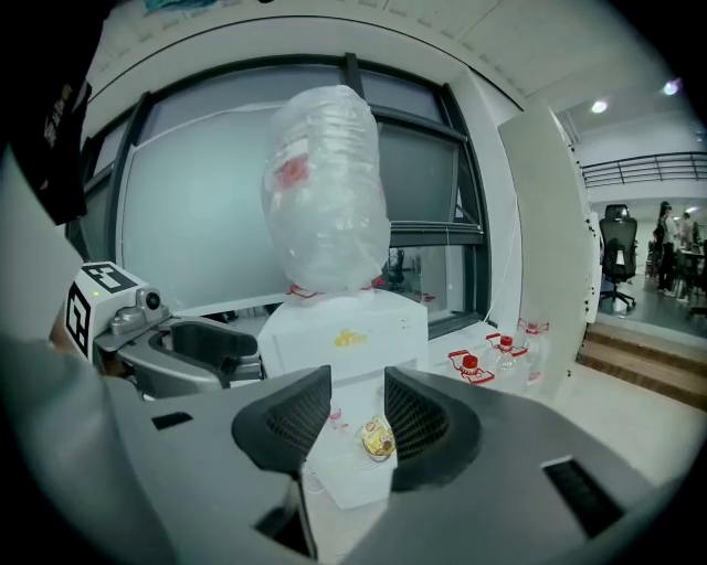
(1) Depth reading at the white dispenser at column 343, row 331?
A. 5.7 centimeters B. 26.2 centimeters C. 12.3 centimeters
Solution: B
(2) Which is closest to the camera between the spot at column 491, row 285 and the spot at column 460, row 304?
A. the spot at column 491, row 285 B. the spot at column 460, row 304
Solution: A
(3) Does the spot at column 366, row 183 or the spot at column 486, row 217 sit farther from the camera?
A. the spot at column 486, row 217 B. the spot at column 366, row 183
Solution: A
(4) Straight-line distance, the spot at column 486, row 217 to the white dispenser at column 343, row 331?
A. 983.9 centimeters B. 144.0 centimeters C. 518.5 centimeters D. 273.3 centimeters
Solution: B
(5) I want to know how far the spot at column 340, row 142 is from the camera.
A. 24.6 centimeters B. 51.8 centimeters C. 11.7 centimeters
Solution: A
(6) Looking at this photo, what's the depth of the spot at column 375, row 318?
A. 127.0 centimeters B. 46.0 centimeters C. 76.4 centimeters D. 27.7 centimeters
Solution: D
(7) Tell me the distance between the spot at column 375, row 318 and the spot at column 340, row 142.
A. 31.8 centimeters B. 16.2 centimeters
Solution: A
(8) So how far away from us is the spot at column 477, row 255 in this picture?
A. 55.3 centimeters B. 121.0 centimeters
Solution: B
